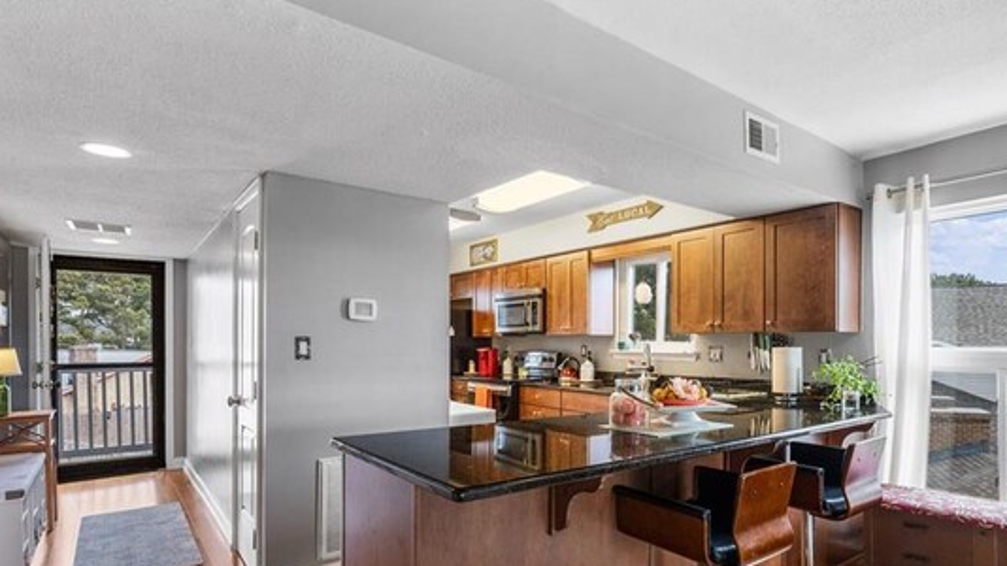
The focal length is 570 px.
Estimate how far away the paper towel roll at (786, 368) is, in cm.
355.9
